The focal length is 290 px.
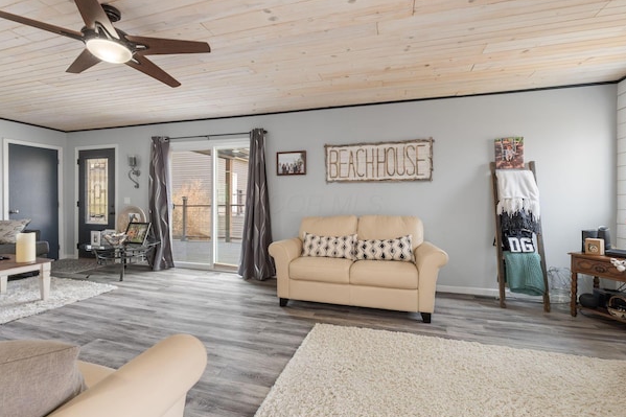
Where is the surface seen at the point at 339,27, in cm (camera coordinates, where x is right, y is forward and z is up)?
(20, 216, 136)

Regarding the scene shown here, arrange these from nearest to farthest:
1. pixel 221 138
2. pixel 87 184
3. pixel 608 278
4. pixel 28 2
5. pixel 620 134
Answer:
pixel 28 2 → pixel 608 278 → pixel 620 134 → pixel 221 138 → pixel 87 184

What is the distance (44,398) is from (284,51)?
8.53 ft

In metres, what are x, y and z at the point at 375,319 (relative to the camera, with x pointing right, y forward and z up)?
(0.62, 2.89, -1.09)

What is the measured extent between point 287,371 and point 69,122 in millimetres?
5634

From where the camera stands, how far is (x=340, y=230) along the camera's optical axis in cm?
363

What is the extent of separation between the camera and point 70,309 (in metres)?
3.09

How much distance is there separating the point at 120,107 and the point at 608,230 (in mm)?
6144

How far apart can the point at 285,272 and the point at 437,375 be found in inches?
67.8

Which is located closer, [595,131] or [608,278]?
[608,278]

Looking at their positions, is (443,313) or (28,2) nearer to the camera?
(28,2)

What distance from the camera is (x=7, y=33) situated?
226 cm

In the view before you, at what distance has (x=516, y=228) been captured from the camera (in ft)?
10.8

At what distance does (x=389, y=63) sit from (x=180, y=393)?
9.55 ft

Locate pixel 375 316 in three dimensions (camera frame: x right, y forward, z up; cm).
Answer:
(64, 296, -109)

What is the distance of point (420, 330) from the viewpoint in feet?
8.66

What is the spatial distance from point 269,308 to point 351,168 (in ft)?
6.92

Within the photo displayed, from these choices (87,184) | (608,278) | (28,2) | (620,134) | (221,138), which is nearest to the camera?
(28,2)

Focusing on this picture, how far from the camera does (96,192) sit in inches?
218

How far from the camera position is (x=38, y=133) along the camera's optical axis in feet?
17.2

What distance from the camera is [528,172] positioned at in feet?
10.7

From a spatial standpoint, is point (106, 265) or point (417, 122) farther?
point (106, 265)

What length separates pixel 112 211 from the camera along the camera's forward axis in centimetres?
536
